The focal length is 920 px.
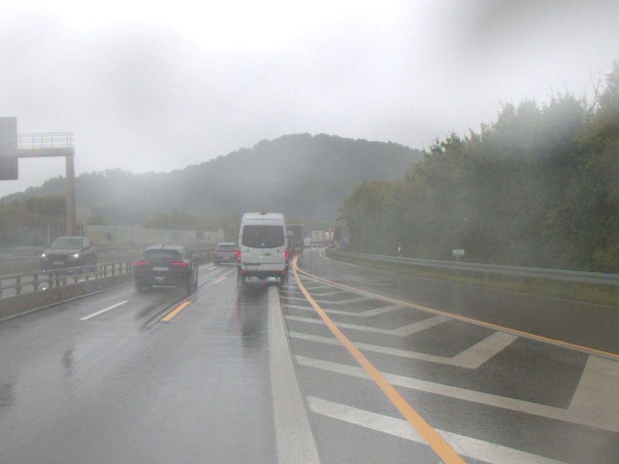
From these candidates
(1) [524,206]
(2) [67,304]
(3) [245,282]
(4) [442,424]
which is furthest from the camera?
(1) [524,206]

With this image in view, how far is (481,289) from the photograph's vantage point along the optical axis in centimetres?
4140

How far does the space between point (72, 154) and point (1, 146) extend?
5.36m

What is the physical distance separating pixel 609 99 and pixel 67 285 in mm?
23448

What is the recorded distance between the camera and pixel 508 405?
29.4 feet

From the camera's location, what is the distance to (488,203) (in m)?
46.4

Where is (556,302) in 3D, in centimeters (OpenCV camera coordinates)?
(810, 221, 3029)

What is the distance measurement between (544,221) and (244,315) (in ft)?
41.2

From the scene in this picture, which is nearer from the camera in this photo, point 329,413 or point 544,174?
point 329,413

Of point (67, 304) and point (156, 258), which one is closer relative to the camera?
point (67, 304)

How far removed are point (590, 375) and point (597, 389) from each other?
92 cm

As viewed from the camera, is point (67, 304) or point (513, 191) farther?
point (513, 191)

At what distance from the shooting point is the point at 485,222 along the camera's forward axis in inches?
1848

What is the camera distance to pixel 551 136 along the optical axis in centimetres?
3895

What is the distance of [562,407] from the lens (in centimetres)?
890

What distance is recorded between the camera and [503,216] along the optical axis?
1851 inches

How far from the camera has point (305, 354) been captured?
500 inches

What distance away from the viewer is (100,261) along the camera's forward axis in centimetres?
2836

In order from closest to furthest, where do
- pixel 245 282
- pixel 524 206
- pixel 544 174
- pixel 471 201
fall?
1. pixel 245 282
2. pixel 544 174
3. pixel 524 206
4. pixel 471 201

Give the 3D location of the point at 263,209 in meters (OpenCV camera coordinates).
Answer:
(-1.69, -0.79, 33.72)

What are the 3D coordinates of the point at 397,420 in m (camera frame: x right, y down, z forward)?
(0.77, 1.57, 8.04)

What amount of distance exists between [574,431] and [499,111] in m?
37.2

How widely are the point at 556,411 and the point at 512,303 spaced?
32.9 m
